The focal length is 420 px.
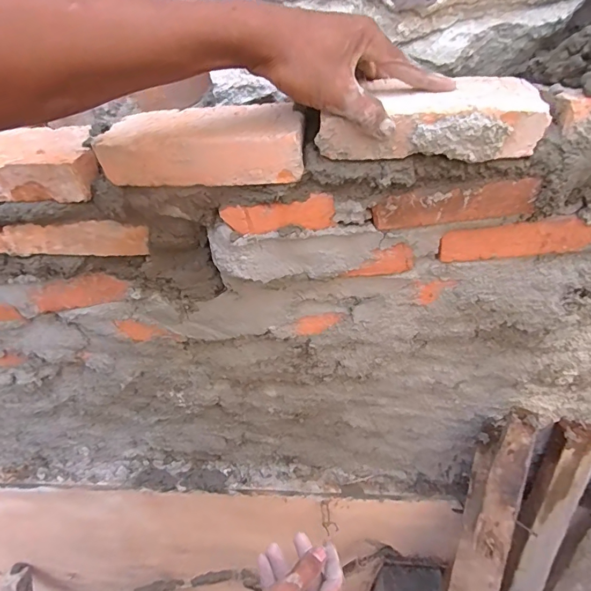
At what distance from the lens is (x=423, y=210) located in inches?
15.36

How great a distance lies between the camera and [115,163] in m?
0.38

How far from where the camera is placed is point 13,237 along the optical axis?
0.44 m

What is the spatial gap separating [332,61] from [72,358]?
1.621 feet

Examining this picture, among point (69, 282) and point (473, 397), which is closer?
point (69, 282)

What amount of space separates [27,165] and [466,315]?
47.5cm

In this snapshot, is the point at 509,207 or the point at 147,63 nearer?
the point at 147,63

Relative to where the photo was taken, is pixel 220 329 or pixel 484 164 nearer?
pixel 484 164

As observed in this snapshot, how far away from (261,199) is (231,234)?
0.05 meters

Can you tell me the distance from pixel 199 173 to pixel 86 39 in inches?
5.34

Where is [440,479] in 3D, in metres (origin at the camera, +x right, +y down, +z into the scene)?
(0.255, 0.325, 0.745)

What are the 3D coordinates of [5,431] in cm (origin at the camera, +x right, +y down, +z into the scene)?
(-47.4, 22.2, 68.9)

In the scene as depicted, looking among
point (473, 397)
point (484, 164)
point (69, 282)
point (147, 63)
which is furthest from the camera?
point (473, 397)

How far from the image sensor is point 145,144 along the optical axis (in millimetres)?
367

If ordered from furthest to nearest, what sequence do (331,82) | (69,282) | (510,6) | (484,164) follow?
1. (69,282)
2. (510,6)
3. (484,164)
4. (331,82)

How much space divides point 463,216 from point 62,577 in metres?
1.20

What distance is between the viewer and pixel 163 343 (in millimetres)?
535

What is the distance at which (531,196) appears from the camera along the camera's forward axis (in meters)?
0.37

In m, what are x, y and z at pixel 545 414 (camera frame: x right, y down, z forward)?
(0.367, 0.174, 0.620)

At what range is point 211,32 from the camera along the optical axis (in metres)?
0.29

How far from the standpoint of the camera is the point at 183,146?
36.3cm

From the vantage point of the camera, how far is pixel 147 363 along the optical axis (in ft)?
1.86

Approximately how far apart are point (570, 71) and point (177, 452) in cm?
73.2
